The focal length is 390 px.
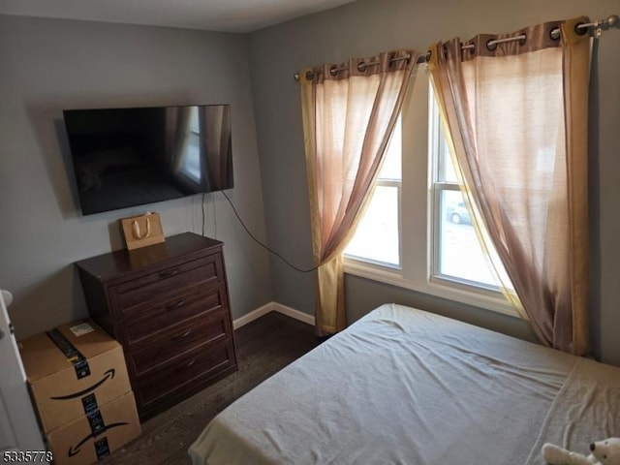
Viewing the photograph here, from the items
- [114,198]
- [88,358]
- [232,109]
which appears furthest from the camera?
[232,109]

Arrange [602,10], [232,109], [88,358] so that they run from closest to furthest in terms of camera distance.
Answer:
1. [602,10]
2. [88,358]
3. [232,109]

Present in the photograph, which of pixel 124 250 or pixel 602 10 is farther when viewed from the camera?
pixel 124 250

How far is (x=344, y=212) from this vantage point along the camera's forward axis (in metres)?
2.71

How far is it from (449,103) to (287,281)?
2.03 meters

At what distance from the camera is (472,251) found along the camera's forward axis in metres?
2.37

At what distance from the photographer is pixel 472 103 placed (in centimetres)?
204

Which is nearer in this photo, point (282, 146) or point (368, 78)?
point (368, 78)

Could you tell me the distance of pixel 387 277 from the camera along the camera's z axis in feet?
8.94

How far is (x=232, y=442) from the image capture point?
1547mm

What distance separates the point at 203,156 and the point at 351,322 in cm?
166

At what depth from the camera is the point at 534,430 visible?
1.49 meters

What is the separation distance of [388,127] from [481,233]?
81cm

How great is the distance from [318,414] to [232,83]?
8.17ft

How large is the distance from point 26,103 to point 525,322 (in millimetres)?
2991

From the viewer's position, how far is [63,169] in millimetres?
2332

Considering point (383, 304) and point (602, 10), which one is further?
point (383, 304)

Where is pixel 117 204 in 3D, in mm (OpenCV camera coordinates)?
(-1209, -174, 2477)

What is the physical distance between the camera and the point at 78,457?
2.06m

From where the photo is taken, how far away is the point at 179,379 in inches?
99.4

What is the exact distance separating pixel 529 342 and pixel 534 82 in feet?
4.29

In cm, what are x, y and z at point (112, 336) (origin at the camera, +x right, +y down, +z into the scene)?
(-112, 59, 224)

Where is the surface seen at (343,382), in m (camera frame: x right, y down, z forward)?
(0.16, 0.70, 1.84)
